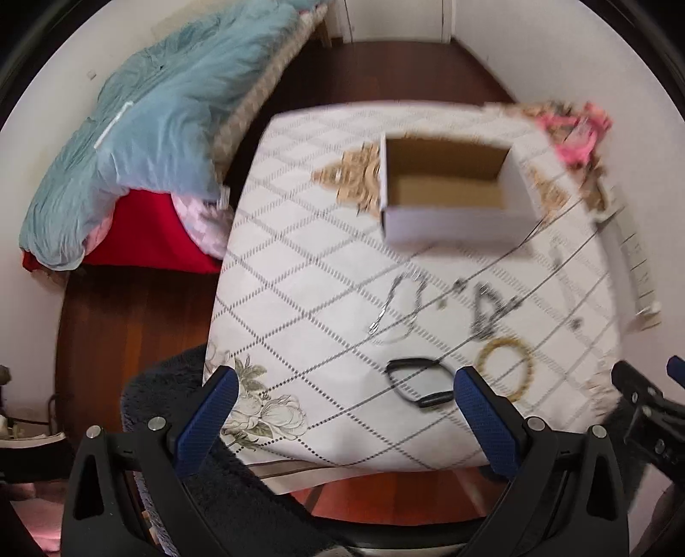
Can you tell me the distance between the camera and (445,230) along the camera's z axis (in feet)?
0.890

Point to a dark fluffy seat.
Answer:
(180, 386)

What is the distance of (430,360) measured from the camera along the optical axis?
25.9 centimetres

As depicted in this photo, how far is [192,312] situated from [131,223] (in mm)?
431

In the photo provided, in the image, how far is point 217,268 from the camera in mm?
622

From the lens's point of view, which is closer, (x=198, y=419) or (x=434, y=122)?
(x=198, y=419)

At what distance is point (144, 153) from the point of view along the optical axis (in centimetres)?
30.6

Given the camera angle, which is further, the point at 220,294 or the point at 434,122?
the point at 434,122

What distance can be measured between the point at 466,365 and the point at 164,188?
0.535 meters

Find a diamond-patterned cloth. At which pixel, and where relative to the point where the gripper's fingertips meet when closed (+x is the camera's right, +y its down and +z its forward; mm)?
(300, 309), offset (-50, -14, 169)

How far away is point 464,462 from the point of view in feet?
0.711

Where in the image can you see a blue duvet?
[137,142]

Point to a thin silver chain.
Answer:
(396, 309)

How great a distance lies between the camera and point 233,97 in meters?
0.452

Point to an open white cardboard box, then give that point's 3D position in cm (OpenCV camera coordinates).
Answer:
(454, 223), at (11.6, -7.1, 25.5)

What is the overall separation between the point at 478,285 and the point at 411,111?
34.7 centimetres

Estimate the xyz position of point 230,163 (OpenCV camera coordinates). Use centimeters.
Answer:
(-26.3, -29.7, 51.9)

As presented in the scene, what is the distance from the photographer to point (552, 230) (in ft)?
0.927

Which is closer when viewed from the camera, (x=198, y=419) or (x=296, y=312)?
(x=198, y=419)

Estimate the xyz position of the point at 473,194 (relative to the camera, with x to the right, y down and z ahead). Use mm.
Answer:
(178, -133, 313)

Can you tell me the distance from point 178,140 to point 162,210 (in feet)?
0.553

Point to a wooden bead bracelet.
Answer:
(505, 373)

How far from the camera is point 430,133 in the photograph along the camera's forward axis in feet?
1.202
